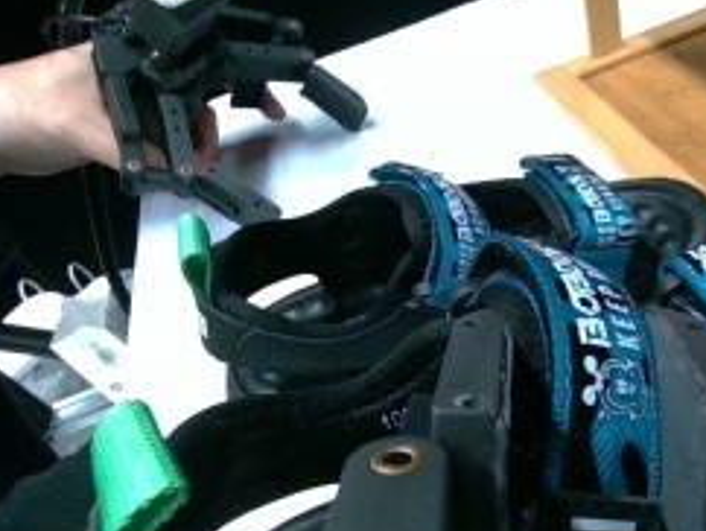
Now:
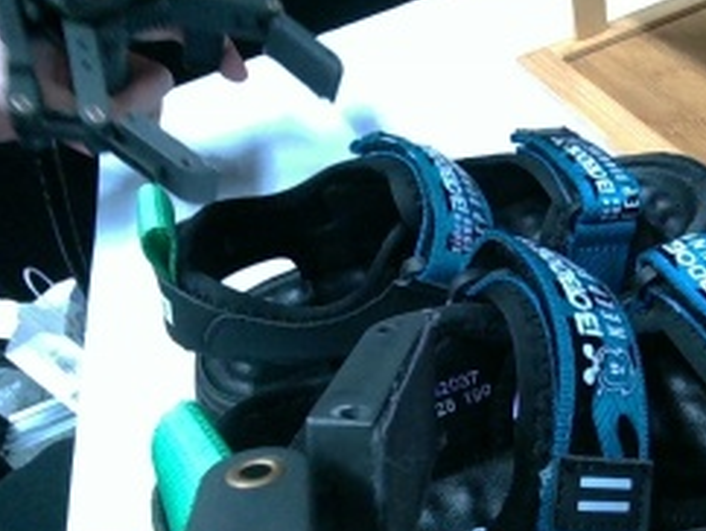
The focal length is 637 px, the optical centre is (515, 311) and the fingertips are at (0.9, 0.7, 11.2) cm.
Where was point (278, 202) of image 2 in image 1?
[303, 225]
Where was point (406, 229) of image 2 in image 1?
[417, 255]
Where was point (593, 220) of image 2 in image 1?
[590, 247]
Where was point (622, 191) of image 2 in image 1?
[618, 220]
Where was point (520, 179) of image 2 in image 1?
[526, 203]
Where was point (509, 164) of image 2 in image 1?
[516, 189]
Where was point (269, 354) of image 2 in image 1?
[293, 365]
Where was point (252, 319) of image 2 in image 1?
[278, 335]
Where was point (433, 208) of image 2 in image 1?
[440, 237]
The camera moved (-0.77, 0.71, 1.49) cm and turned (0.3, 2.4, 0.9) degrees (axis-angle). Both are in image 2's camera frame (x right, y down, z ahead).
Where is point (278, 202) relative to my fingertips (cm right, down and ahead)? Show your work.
In image 1: (303, 225)
Lens distortion: small
Without the rotation = (303, 225) rotated by (-0.3, -2.4, -0.9) degrees = (272, 231)
Disparity in y = 231 − 202 = 29 px
Pixels from centre = 231 − 311 = -80 px
Depth = (focal length × move down − pixels from centre × move ahead) ÷ disparity = (637 × 0.71 − (-80) × 1.49) ÷ 29 = (452.27 − (-119.2)) ÷ 29 = 571.47 ÷ 29 = 19.7 cm
Right of the camera = (x − centre x) × depth ÷ focal length = (278 − 515) × 19.7 ÷ 637 = -7.3 cm
Down from the camera = (y − centre y) × depth ÷ focal length = (202 − 311) × 19.7 ÷ 637 = -3.4 cm
From the fingertips = (right, down, depth) − fingertips = (-7.3, -3.4, 19.7) − (0.9, 0.7, 11.2) = (-8.2, -4.1, 8.5) cm
Between the fingers? no
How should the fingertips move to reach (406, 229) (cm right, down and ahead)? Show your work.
In image 1: (417, 255)
Lens distortion: small
Without the rotation = (417, 255) rotated by (-0.3, -2.4, -0.9) degrees = (389, 260)
Disparity in y = 260 − 229 = 31 px
Pixels from centre = 260 − 311 = -51 px
Depth = (focal length × move down − pixels from centre × move ahead) ÷ disparity = (637 × 0.71 − (-51) × 1.49) ÷ 31 = (452.27 − (-75.99)) ÷ 31 = 528.26 ÷ 31 = 17.0 cm
Right of the camera = (x − centre x) × depth ÷ focal length = (406 − 515) × 17.0 ÷ 637 = -2.9 cm
Down from the camera = (y − centre y) × depth ÷ focal length = (229 − 311) × 17.0 ÷ 637 = -2.2 cm
From the fingertips = (right, down, depth) − fingertips = (-2.9, -2.2, 17.0) − (0.9, 0.7, 11.2) = (-3.8, -2.9, 5.8) cm
Between the fingers? no
